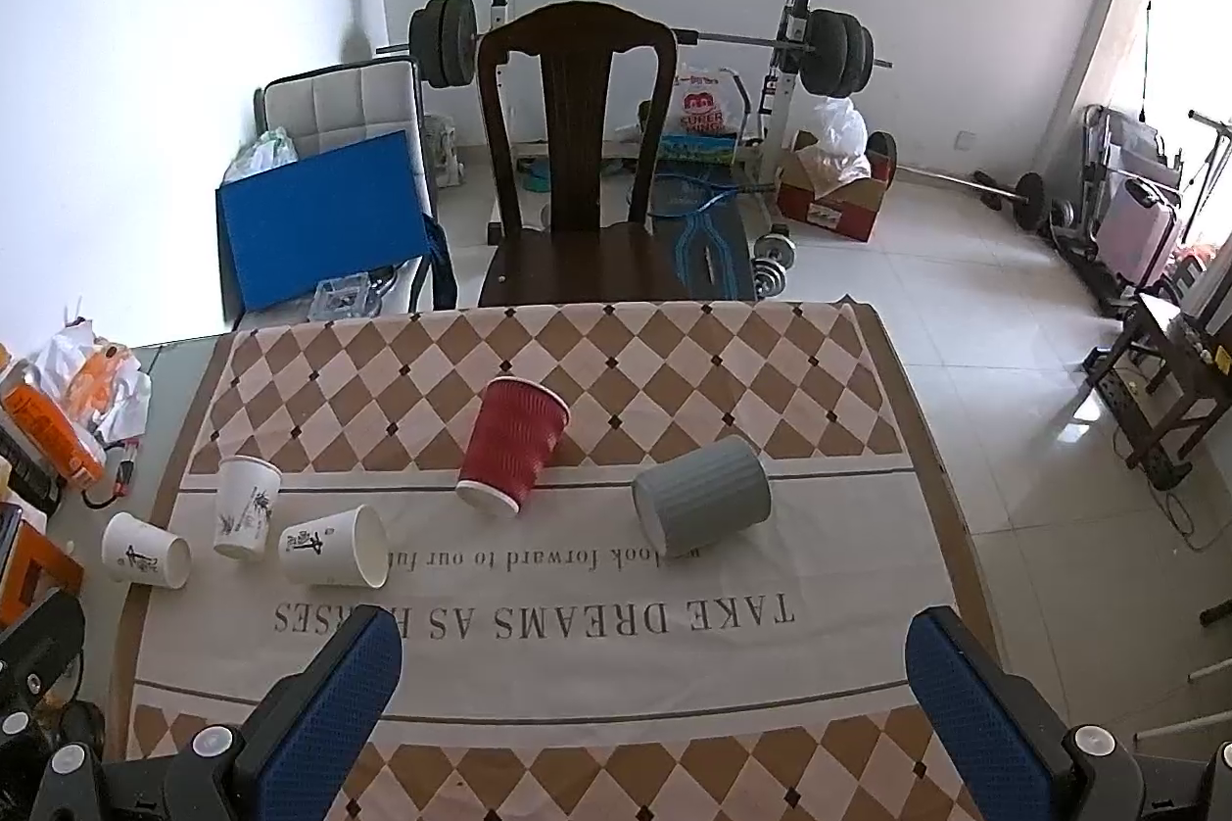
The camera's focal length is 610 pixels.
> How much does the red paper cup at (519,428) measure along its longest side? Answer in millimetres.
around 125 mm
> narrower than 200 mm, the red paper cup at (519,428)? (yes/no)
Yes.
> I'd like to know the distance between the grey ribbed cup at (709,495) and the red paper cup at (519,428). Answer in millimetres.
About 182 mm.
